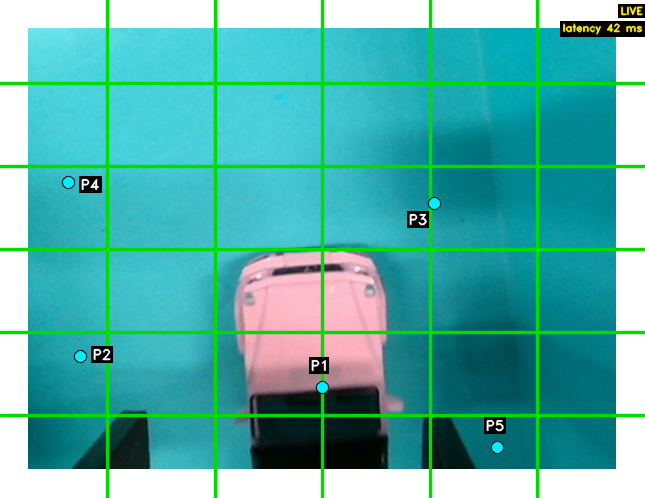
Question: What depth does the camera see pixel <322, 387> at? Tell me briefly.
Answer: Around 6.5 in.

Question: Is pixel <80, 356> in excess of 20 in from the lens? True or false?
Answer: False

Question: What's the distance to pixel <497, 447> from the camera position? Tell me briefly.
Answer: About 8.9 in from the camera.

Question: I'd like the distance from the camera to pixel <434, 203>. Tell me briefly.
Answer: The camera is 7.7 in from pixel <434, 203>.

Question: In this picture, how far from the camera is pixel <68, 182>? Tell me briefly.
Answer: 7.4 in or so.

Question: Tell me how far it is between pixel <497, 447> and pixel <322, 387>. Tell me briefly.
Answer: Looks like 4.2 in.

